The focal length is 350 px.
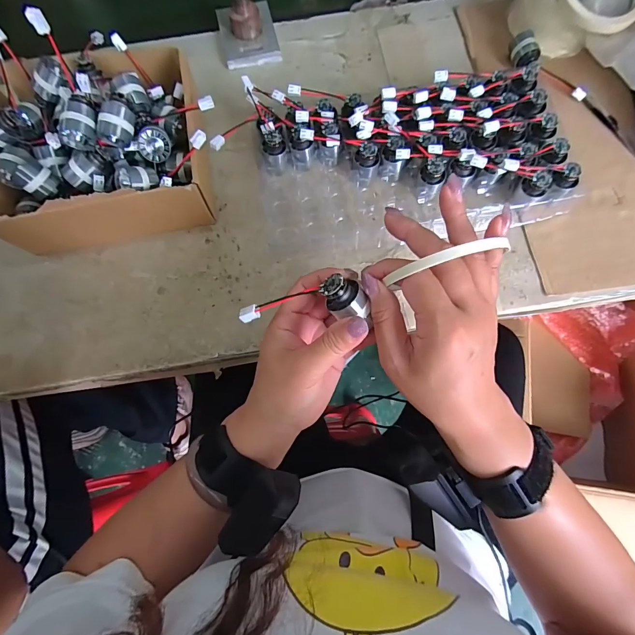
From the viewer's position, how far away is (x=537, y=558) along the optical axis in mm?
247

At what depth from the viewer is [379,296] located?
23.0 centimetres

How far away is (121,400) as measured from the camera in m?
0.754

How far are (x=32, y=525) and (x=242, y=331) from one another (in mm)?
389

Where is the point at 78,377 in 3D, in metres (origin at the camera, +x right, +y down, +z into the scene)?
(-0.243, 0.061, 0.356)

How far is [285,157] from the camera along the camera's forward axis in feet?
1.296

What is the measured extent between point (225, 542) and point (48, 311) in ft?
0.987

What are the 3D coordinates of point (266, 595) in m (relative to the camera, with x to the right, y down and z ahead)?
(-0.028, 0.154, 0.195)

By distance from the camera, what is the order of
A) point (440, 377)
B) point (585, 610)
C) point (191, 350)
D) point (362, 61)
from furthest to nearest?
point (362, 61) > point (191, 350) > point (585, 610) > point (440, 377)

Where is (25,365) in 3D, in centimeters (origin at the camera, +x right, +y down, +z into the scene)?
(-29.8, 4.9, 35.8)

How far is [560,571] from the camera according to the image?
240 millimetres

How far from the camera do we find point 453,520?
275mm

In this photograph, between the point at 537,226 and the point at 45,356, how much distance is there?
1.775ft

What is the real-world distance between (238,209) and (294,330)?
204 mm

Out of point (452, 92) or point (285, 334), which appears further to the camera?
point (452, 92)

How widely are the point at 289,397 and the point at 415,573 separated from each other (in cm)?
16.7

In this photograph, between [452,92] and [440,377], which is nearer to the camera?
[440,377]

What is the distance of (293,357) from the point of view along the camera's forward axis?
0.805 ft

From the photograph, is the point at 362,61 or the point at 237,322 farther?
the point at 362,61

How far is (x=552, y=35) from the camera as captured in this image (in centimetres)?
41.9

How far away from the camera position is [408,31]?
1.514 feet

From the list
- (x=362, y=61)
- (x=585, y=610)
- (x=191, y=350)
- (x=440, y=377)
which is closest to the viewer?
(x=440, y=377)

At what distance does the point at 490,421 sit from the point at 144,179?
13.96 inches
